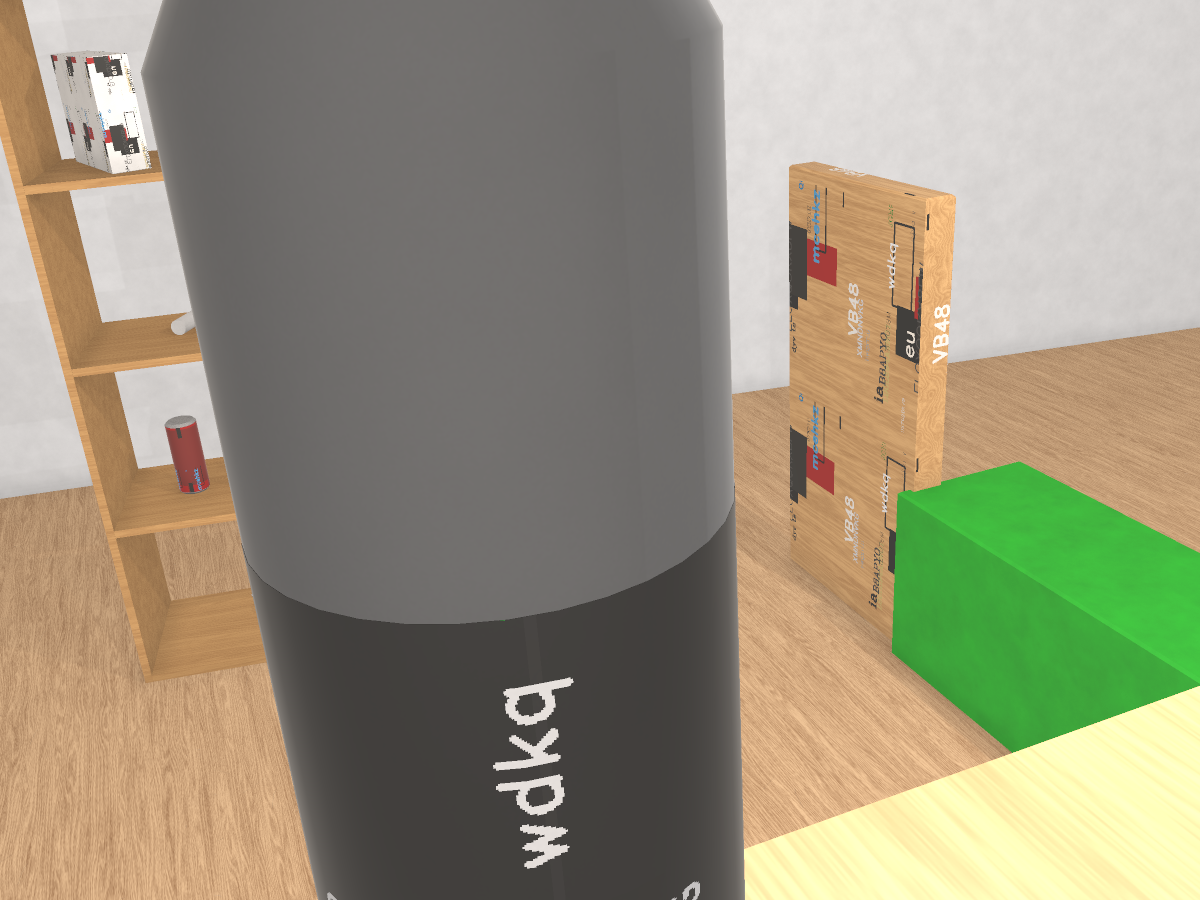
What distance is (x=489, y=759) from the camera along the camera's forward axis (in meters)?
0.18

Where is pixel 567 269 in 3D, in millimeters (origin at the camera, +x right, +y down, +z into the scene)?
(-4, -24, 153)

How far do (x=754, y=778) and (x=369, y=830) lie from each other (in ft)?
5.26

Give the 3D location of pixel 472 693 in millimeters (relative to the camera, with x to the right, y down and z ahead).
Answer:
(-19, 37, 174)

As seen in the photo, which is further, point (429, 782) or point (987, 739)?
point (987, 739)

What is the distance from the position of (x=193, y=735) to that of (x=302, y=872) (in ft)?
1.38

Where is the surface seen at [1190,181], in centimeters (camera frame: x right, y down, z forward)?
(165.6, -75.3, 324.2)

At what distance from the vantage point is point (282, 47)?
14.2 centimetres

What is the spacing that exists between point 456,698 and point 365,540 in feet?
0.09

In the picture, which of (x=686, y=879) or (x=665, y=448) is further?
(x=686, y=879)

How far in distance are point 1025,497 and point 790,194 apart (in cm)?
65.3

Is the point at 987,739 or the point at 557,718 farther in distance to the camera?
the point at 987,739

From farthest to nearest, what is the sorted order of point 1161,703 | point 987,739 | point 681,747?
1. point 987,739
2. point 1161,703
3. point 681,747

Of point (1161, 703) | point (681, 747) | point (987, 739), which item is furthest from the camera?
point (987, 739)

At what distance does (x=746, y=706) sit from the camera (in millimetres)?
1879

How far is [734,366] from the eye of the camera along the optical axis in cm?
315.7

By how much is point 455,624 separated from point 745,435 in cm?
277.1

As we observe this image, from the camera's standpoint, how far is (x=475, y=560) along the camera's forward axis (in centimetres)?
16.6

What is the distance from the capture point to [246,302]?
0.16 m

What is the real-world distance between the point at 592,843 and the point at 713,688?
0.03m

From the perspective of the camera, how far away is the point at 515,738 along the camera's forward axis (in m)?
0.18

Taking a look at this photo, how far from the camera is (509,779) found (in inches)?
7.13

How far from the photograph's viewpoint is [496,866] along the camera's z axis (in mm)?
188
